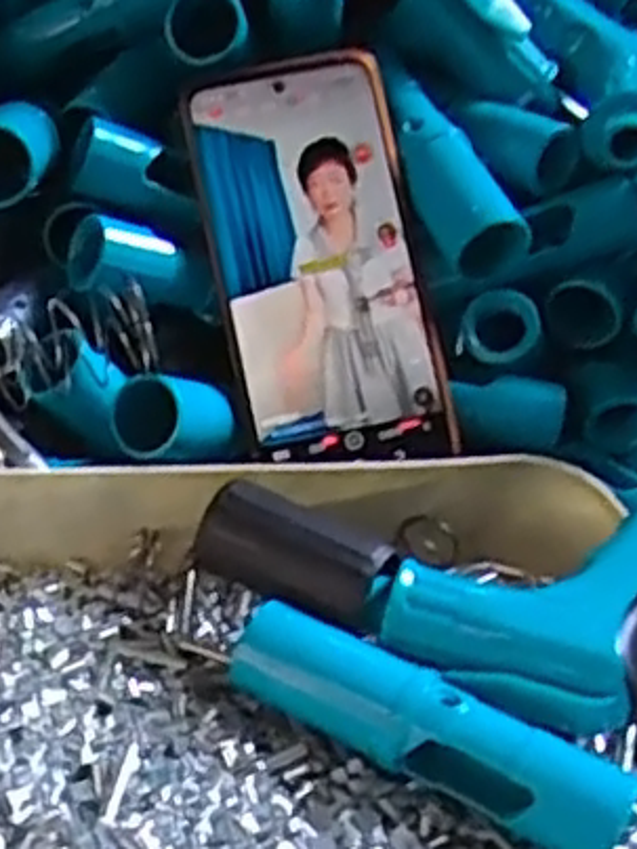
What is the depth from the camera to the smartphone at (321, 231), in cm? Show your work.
Opposite edges: (272, 63), (359, 457)
Physical size parallel to the image plane ≈ 15.2 cm
Apparent size = √((359 − 272)² + (457 − 63)²) = 403 px
Focal length ≈ 1190 px
Depth = focal length × physical size ÷ apparent size = 1190 × 15.2 ÷ 403 = 44.9 cm
